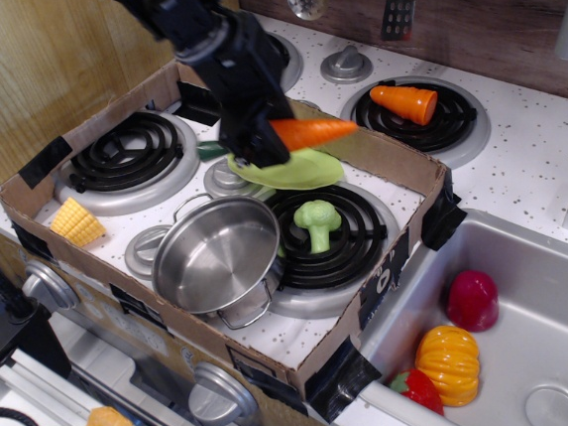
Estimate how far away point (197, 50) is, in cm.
37.3
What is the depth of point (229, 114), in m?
0.400
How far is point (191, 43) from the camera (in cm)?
37.0
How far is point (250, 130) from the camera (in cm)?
40.5
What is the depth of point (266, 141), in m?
0.414
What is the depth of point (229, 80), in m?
0.391
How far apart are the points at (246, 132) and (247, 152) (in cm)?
1.4
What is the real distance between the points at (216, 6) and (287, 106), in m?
0.104
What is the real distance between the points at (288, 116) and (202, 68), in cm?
9.5
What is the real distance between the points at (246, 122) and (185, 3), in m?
0.088
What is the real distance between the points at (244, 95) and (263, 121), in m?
0.022
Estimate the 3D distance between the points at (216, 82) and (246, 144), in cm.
4.4
